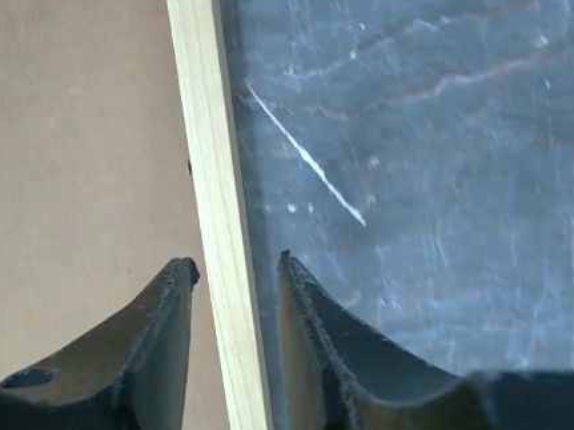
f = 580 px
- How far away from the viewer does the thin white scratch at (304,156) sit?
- 21.7 centimeters
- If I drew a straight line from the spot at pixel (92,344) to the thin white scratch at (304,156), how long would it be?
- 14.1 centimeters
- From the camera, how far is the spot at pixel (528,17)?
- 20.0 centimeters
